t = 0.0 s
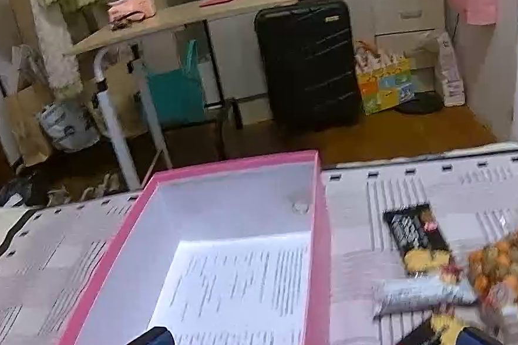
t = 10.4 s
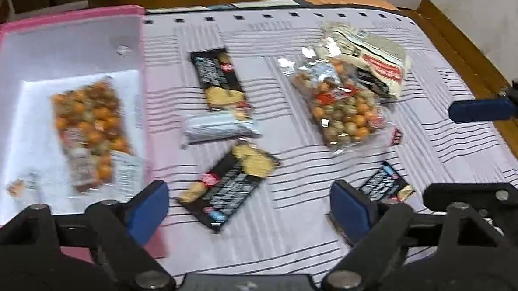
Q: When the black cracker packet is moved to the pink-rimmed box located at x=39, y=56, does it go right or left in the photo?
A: Left.
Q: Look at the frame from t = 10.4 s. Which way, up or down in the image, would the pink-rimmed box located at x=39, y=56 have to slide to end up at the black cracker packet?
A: Down.
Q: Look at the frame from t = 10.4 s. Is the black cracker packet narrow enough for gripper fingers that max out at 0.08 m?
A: Yes.
